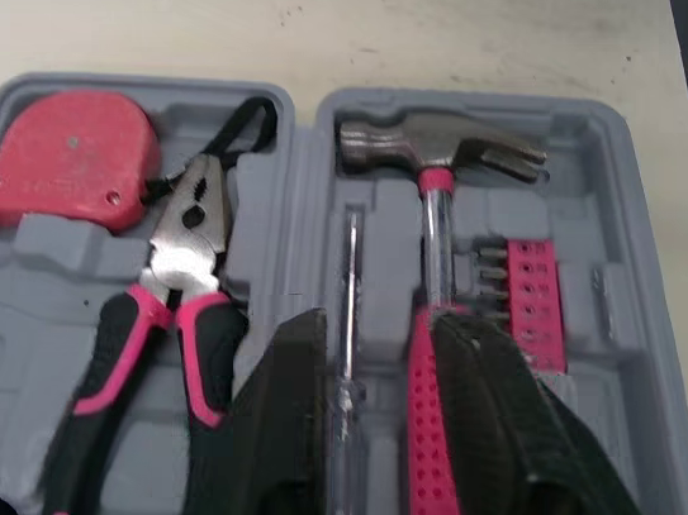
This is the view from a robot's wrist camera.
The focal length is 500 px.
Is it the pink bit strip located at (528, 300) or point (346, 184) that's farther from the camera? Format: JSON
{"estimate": "point (346, 184)"}

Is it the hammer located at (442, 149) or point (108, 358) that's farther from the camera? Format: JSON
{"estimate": "hammer located at (442, 149)"}

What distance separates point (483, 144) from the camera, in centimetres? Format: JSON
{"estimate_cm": 18.7}

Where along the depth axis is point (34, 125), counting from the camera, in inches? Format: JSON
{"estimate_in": 7.4}

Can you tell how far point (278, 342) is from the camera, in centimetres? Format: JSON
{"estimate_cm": 8.3}

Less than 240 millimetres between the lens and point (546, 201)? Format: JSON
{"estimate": true}

